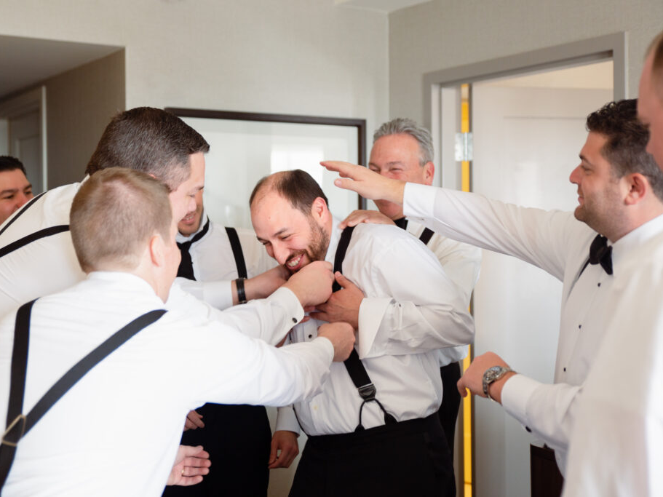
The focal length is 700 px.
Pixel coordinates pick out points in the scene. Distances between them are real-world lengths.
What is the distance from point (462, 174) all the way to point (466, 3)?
893 millimetres

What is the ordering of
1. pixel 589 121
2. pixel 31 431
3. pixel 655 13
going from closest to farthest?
1. pixel 31 431
2. pixel 589 121
3. pixel 655 13

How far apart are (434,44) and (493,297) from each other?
1.41 m

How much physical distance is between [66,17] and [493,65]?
2061mm

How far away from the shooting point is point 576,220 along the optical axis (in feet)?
6.13

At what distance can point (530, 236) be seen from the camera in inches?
80.1

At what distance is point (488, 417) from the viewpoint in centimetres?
383

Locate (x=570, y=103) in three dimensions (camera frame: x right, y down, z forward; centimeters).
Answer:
(134, -81, 396)

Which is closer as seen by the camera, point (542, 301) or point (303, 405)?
point (303, 405)

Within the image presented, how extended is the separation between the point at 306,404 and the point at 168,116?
2.97 feet

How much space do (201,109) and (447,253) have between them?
155 centimetres

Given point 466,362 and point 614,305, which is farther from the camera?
point 466,362

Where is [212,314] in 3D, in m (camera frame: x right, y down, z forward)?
(-0.31, 0.17, 1.82)

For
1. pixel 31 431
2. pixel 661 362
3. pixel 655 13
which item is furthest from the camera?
pixel 655 13

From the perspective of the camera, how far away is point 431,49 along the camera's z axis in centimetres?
381

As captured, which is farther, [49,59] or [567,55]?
[49,59]

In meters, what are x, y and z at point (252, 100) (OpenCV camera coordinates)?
(-0.42, -0.79, 3.72)

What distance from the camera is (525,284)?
3.92 metres

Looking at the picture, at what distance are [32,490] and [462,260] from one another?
1.90 metres

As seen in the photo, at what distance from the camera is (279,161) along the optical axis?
385cm

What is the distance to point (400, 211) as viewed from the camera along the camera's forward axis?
9.57ft

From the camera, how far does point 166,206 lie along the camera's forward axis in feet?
4.78

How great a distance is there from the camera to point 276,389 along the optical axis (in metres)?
1.55
